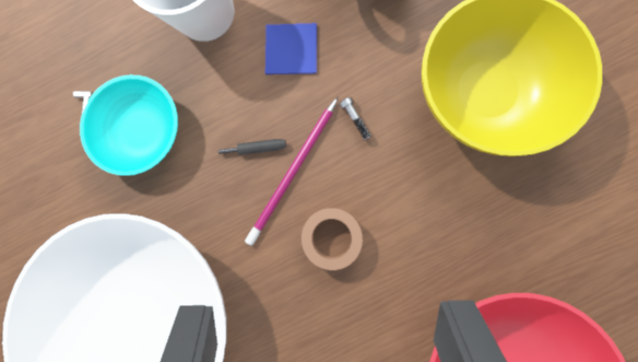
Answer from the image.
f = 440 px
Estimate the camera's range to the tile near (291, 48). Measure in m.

0.384 m, roughly.

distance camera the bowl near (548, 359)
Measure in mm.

Roughly 355 mm from the viewpoint.

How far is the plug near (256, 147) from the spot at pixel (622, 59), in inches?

About 12.3 in apart.

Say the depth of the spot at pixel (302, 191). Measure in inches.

Looks like 14.9 in.

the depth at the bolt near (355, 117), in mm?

370 mm, roughly.

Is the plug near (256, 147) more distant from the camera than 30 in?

no

